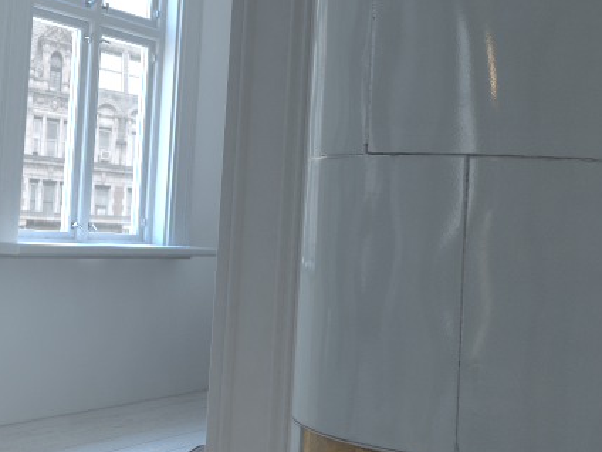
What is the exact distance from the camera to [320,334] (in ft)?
4.79

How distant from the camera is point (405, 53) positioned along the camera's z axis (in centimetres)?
135

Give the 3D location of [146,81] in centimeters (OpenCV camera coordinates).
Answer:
(-75, -71, 624)

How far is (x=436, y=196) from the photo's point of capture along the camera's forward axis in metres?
1.31

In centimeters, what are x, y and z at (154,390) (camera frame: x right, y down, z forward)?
(-71, 80, 632)

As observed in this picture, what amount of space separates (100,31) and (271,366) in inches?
159

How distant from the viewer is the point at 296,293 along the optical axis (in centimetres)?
204

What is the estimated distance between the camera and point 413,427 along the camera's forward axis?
1324 mm

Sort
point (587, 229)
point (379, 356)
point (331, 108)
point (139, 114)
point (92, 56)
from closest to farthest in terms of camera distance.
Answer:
1. point (587, 229)
2. point (379, 356)
3. point (331, 108)
4. point (92, 56)
5. point (139, 114)

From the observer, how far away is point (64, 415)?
18.7 ft

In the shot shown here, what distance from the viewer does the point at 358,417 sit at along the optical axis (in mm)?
1380

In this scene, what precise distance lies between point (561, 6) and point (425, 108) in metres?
0.18

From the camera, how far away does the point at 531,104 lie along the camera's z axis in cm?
127

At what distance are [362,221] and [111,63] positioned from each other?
4783 millimetres

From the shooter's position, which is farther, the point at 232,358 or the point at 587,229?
the point at 232,358

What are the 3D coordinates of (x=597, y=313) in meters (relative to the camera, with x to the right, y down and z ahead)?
(0.30, 0.09, 1.25)

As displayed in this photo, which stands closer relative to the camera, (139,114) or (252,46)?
(252,46)

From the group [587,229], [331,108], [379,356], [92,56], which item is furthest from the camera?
[92,56]

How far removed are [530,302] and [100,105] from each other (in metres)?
4.88

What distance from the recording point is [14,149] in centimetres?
525

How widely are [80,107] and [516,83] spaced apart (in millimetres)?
4696

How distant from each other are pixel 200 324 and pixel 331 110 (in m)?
5.27

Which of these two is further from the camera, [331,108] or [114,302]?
[114,302]
